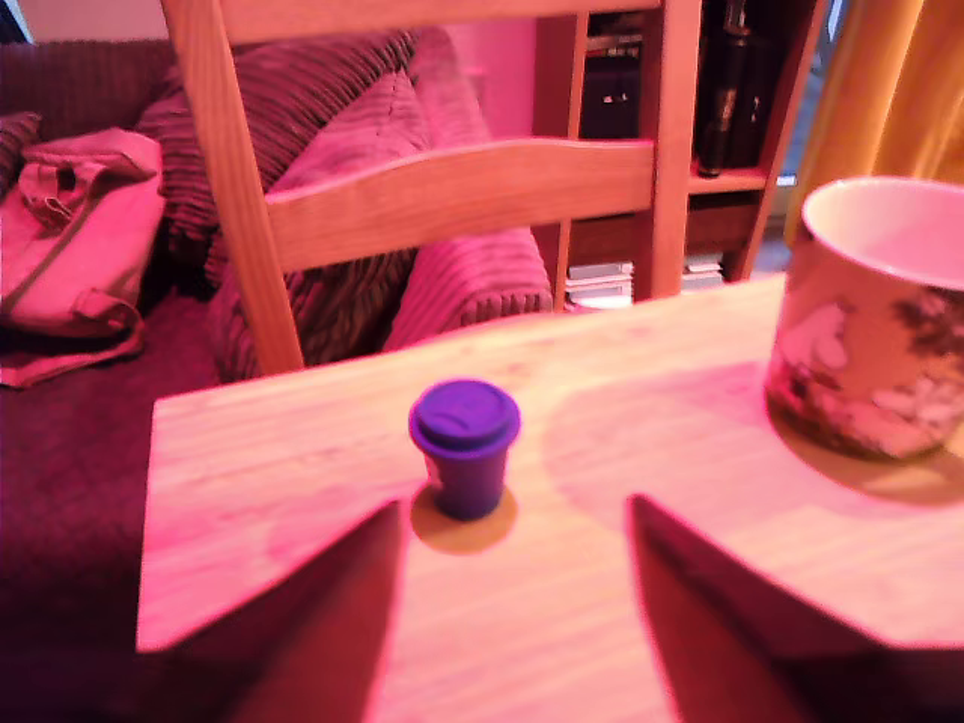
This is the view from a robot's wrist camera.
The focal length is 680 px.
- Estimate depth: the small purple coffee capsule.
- 21 centimeters
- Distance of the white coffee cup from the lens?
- 22 centimeters
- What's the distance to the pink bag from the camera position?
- 85 centimeters
